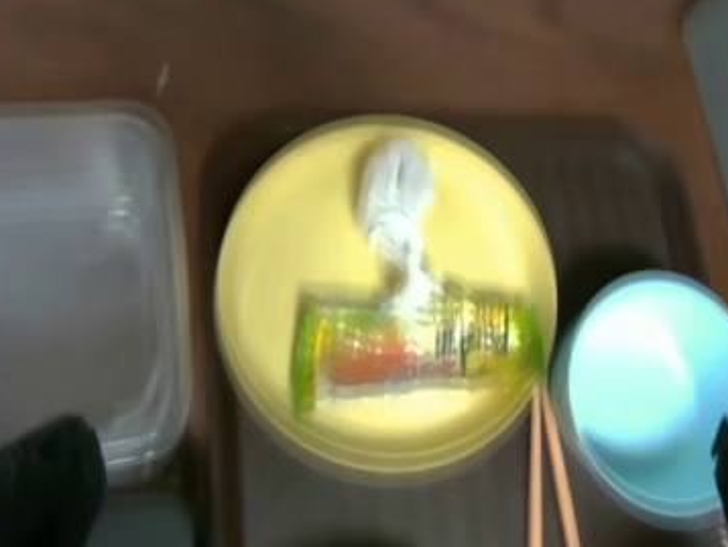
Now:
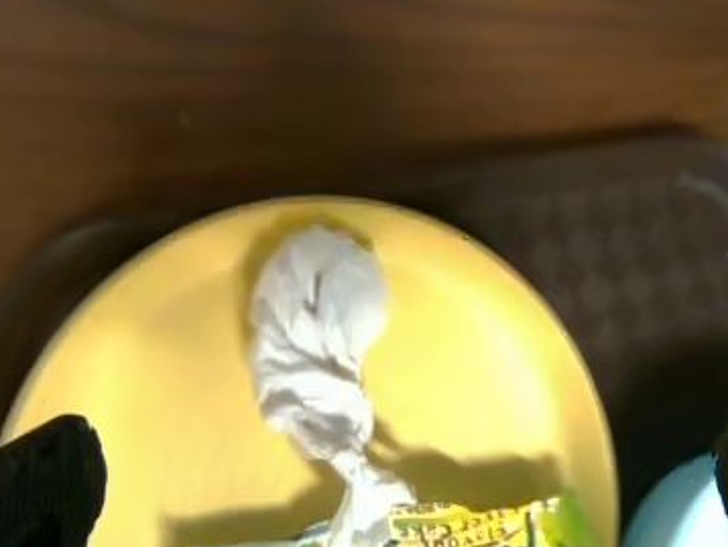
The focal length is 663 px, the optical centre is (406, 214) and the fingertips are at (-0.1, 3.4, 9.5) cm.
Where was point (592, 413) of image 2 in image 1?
[547, 266]
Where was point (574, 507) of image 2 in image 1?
[532, 317]
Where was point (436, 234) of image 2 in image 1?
[466, 153]
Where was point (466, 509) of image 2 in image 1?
[472, 304]
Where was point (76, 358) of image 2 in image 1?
[264, 190]
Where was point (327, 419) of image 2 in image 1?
[400, 241]
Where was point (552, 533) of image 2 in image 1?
[519, 329]
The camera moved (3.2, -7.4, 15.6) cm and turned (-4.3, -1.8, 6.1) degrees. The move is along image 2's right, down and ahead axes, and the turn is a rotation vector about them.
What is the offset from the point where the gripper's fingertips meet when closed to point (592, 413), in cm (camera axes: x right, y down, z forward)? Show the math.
Same point in image 1: (547, 266)
Lens distortion: small
Without the rotation = (547, 266) rotated by (4.3, 1.8, -6.1) degrees = (571, 200)
Disparity in y = 200 − 413 = -213 px
Pixels from centre = 200 − 214 = -14 px
Depth = (focal length × move down − pixels from centre × move ahead) ÷ disparity = (663 × (-7.4) − (-14) × 15.6) ÷ (-213) = (-4906.2 − (-218.4)) ÷ (-213) = -4687.8 ÷ (-213) = 22.0 cm
Right of the camera = (x − centre x) × depth ÷ focal length = (592 − 406) × 22.0 ÷ 663 = 6.2 cm
Down from the camera = (y − centre y) × depth ÷ focal length = (413 − 214) × 22.0 ÷ 663 = 6.6 cm
Offset = (right, down, depth) − fingertips = (6.2, 6.6, 22.0) − (-0.1, 3.4, 9.5) = (6.3, 3.2, 12.5) cm
Between the fingers? no
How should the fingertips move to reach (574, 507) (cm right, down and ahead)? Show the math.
Same point in image 1: (532, 317)
Lens distortion: small
Without the rotation = (532, 317) rotated by (4.3, 1.8, -6.1) degrees = (560, 252)
Disparity in y = 252 − 507 = -255 px
Pixels from centre = 252 − 214 = 38 px
Depth = (focal length × move down − pixels from centre × move ahead) ÷ disparity = (663 × (-7.4) − 38 × 15.6) ÷ (-255) = (-4906.2 − 592.8) ÷ (-255) = -5499 ÷ (-255) = 21.6 cm
Right of the camera = (x − centre x) × depth ÷ focal length = (574 − 406) × 21.6 ÷ 663 = 5.5 cm
Down from the camera = (y − centre y) × depth ÷ focal length = (507 − 214) × 21.6 ÷ 663 = 9.5 cm
Offset = (right, down, depth) − fingertips = (5.5, 9.5, 21.6) − (-0.1, 3.4, 9.5) = (5.6, 6.1, 12.1) cm
Between the fingers? no
